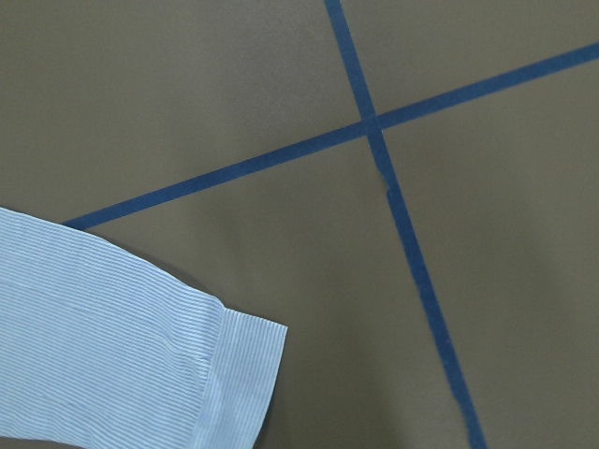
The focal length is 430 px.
In this image, the depth of the spot at pixel [468, 201] is roughly 27.4 centimetres.
The range from the camera to the spot at pixel [129, 166] is 30.6 centimetres.
The distance from the camera to the spot at pixel [328, 223] comes out to 28.5 centimetres.
The z-distance from the camera to the spot at pixel [258, 436] is 28.4 centimetres.
The camera is separated from the spot at pixel [252, 428] by 27.7 centimetres.
